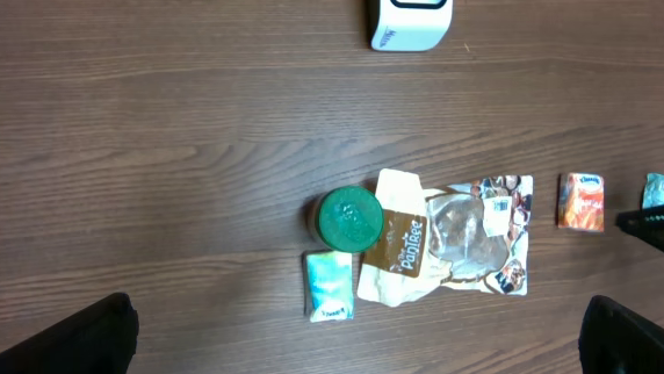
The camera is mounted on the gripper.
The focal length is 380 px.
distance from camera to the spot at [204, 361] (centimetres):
41.2
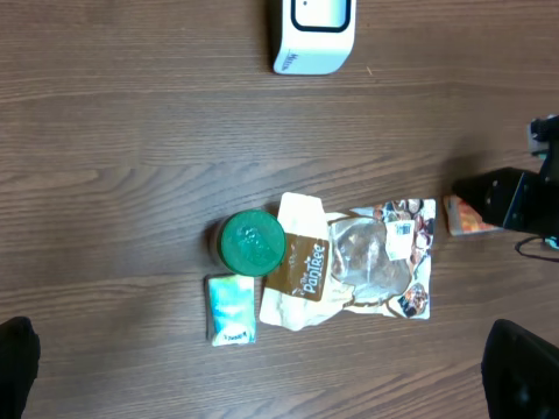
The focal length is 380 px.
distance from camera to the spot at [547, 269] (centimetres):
58.8
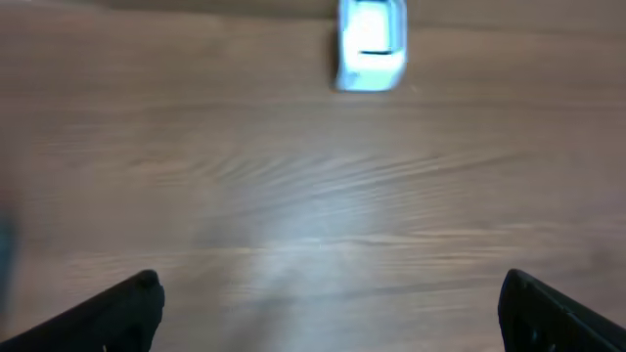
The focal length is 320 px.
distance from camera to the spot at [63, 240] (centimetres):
38.8
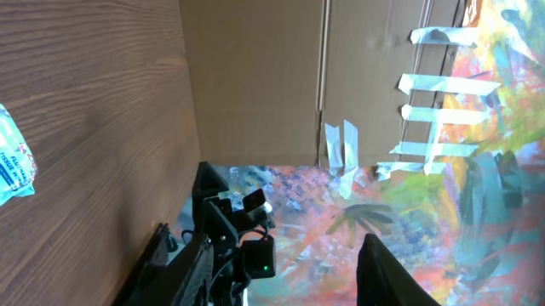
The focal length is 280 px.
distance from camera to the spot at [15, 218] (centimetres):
30.6
